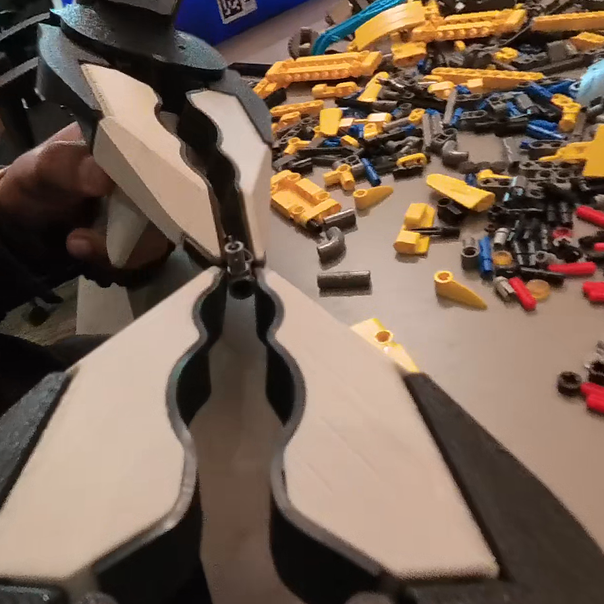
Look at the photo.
Tell which is farther away: the spot at 482,586 or the spot at 440,200.

the spot at 440,200

Tell which is farther away: the spot at 287,537 or the spot at 54,206.

the spot at 54,206

Tell which is farther away: the spot at 165,37 or the spot at 303,458.

the spot at 165,37

320 millimeters — is the spot at 568,472 closer than that to the camera? Write 1 for yes and 0 for no.

1

